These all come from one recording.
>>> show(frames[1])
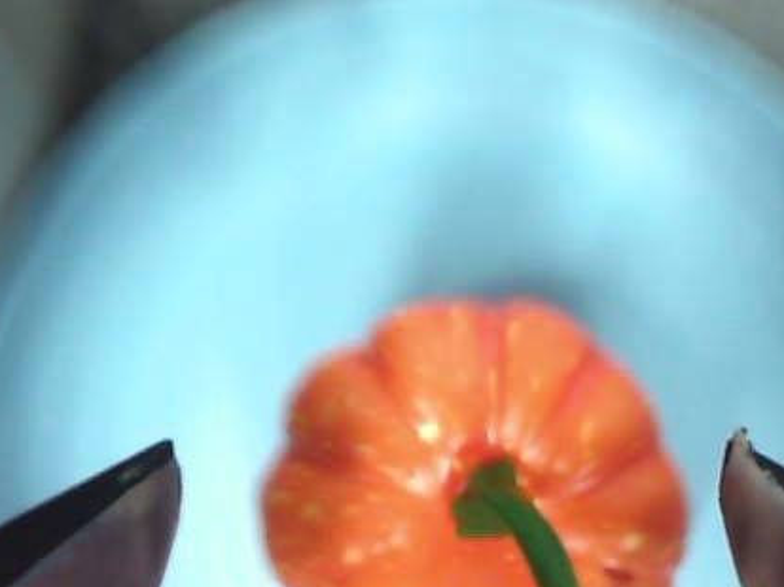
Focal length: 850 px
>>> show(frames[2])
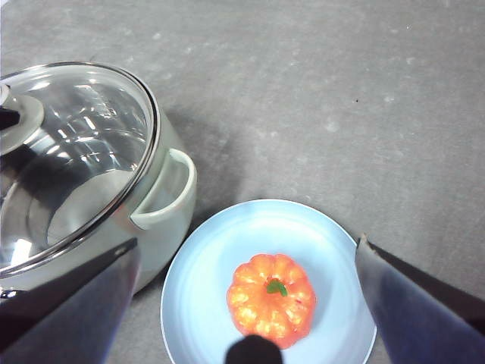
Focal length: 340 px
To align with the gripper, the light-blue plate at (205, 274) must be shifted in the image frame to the right.
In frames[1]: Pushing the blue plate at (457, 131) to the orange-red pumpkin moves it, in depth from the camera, closer
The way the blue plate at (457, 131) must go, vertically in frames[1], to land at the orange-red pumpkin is down.
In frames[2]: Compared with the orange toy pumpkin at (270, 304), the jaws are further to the left in the image.
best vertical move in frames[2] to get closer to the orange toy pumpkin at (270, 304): down
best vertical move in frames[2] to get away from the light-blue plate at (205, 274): up
